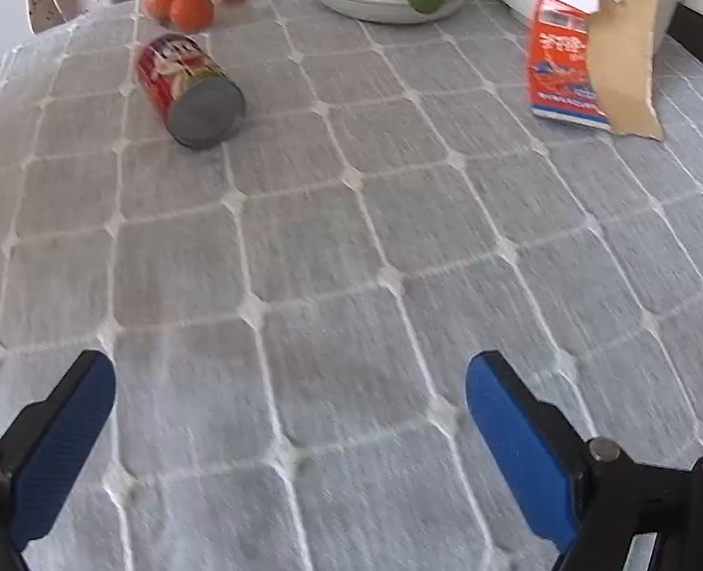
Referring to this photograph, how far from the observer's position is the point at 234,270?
8.66 inches

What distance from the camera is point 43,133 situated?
0.261 meters

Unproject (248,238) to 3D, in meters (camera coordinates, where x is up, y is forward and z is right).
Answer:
(0.024, 0.231, -0.054)

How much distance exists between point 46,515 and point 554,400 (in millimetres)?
201

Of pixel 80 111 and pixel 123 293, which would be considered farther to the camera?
pixel 80 111

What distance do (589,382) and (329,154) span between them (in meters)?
0.198

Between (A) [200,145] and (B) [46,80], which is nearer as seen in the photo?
(A) [200,145]

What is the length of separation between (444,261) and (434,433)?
3.57 inches

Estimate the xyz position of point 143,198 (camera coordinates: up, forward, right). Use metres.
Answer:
(0.049, 0.239, -0.120)

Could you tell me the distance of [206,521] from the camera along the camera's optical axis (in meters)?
0.155

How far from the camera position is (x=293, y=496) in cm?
16.6

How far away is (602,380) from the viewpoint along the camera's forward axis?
0.203m

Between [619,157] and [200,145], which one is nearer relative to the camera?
[200,145]

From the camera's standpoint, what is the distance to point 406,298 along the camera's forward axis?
0.724 ft

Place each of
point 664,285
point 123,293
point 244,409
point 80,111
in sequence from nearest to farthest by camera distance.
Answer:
point 244,409, point 123,293, point 664,285, point 80,111

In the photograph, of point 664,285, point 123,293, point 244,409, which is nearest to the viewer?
point 244,409

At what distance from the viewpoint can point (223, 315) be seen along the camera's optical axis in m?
0.205

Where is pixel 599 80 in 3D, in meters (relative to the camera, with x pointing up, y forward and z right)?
(0.172, 0.331, 0.228)

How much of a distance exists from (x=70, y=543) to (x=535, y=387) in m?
0.214

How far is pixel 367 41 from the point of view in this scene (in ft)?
1.147

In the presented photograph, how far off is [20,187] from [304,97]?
0.682 feet

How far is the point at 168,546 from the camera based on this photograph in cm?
14.6

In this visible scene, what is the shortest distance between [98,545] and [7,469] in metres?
0.117
